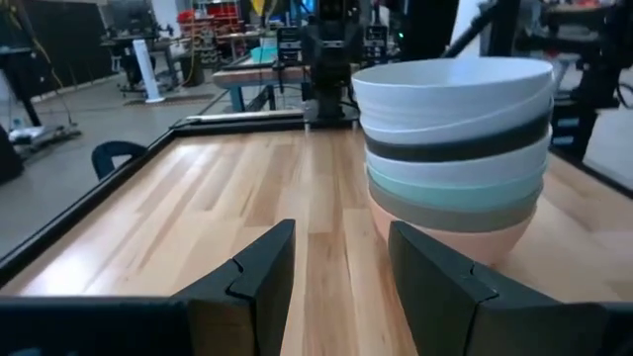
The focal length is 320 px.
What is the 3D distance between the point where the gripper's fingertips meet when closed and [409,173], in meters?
0.143

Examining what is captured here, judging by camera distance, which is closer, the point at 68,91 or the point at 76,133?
the point at 76,133

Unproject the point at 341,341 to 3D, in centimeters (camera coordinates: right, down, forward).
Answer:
(1.8, 12.9, 25.5)

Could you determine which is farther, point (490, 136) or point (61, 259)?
point (61, 259)

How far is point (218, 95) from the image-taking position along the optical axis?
491.8 cm

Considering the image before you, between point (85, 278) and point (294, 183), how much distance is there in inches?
11.41

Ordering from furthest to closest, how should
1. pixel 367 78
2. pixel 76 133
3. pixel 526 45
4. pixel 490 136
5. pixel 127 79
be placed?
pixel 127 79, pixel 76 133, pixel 526 45, pixel 367 78, pixel 490 136

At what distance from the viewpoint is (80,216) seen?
0.451m

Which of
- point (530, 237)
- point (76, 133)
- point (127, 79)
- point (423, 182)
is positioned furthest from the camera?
point (127, 79)

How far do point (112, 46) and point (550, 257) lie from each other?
5.882 meters

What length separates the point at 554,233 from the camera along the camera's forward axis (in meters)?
0.353

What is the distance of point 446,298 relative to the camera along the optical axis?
70 millimetres

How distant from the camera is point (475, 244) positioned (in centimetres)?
25.2

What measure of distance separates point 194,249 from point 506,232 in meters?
0.323

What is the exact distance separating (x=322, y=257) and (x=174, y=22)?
5481 millimetres

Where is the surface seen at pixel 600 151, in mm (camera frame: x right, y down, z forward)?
(2091, -218, 2346)

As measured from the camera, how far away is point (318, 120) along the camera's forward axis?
0.730 m

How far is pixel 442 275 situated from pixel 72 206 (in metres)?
0.546

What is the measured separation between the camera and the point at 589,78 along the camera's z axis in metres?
0.700

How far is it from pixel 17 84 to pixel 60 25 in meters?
1.208

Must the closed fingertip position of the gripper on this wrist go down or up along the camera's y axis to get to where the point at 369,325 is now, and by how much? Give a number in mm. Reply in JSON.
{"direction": "down", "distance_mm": 102}

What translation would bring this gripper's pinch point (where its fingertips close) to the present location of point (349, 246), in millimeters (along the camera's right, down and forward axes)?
(25, 55, 250)

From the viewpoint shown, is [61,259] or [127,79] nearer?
[61,259]

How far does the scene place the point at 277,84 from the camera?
169.6cm

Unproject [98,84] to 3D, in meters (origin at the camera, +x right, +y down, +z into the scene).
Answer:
(-3.565, -1.563, 5.128)

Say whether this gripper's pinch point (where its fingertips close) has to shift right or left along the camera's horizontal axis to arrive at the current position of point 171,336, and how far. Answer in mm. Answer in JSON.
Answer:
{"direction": "left", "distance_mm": 26}

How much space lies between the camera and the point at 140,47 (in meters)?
4.597
